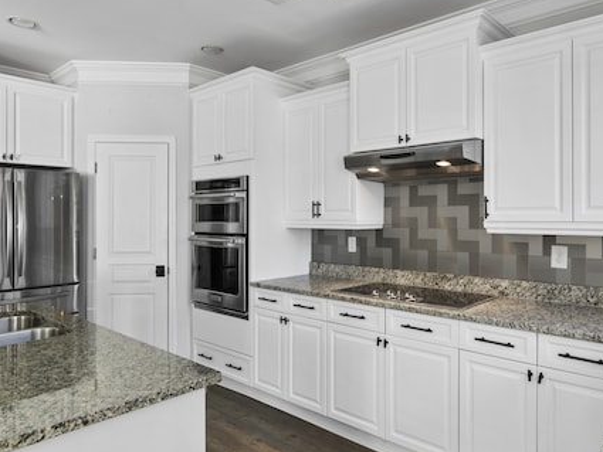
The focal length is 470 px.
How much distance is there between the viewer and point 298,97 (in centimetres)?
359

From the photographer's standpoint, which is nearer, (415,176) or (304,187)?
(415,176)

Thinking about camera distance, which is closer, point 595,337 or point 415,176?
point 595,337

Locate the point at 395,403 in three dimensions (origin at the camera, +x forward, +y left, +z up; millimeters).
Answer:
(2601, -519, -974)

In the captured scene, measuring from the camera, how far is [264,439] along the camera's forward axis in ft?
9.73

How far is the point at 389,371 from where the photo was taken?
8.61ft

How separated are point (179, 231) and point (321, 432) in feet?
6.80

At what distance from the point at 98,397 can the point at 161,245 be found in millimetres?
3019

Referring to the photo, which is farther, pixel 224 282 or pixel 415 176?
pixel 224 282

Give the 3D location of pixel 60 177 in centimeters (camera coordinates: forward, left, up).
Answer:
(386, 187, 38)

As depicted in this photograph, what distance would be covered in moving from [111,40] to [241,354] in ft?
8.33

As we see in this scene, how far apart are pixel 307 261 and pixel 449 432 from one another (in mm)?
1894

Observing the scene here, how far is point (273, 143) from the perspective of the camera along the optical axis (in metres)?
3.67

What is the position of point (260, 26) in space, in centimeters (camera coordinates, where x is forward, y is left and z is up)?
(331, 28, 140)

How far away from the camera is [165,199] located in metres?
4.16

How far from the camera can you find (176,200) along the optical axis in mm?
4173

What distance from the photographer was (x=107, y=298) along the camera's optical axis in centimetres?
411

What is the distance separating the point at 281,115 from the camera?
12.2 ft

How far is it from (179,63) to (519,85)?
2.88m

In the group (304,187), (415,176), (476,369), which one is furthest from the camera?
(304,187)

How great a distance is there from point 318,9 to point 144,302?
2.72m

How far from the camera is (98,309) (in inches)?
161

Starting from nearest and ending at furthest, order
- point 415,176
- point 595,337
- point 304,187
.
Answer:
point 595,337 → point 415,176 → point 304,187
